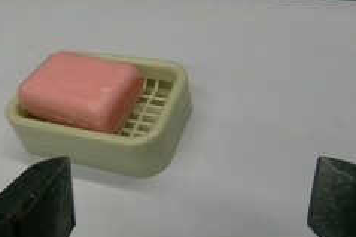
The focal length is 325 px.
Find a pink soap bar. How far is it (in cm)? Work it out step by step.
Pixel: (81, 90)
Edges: (26, 79), (136, 102)
Span in pixels = √((136 - 26)² + (102 - 79)²) = 112 px
Actual span ≈ 7.9 cm
Depth = focal length × actual span / span in pixels = 325 × 7.9 / 112 = 22.9 cm
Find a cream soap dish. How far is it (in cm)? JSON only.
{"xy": [166, 137], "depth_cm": 20.9}
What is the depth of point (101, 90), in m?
0.211
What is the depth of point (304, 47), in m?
0.282
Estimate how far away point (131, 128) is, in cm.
23.3
